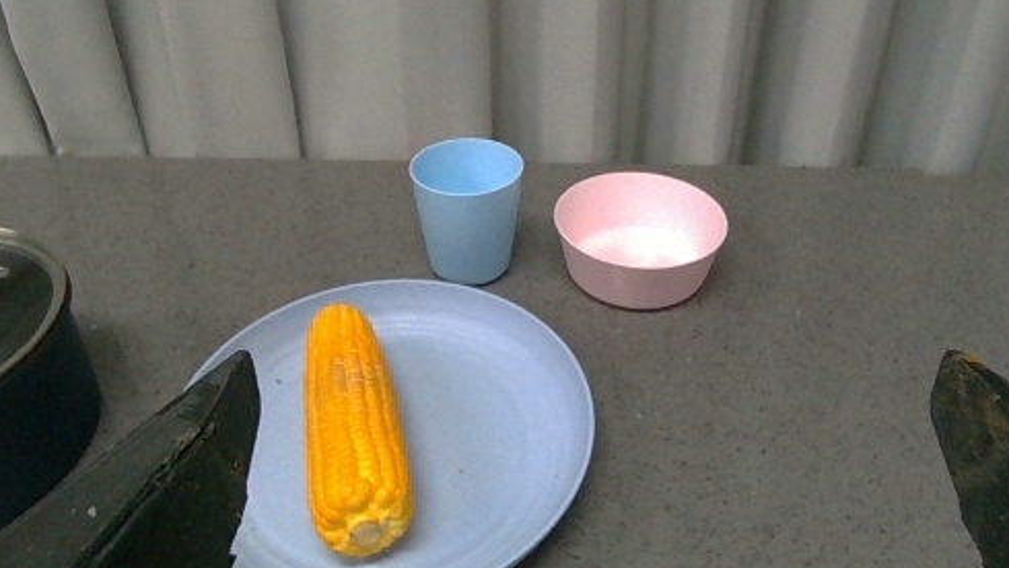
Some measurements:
By my estimate, the corn at pixel [355, 429] is forty centimetres from the camera.
The estimated width of the corn at pixel [355, 429] is five centimetres.
The plate at pixel [491, 429] has a depth from the camera of forty-five centimetres.
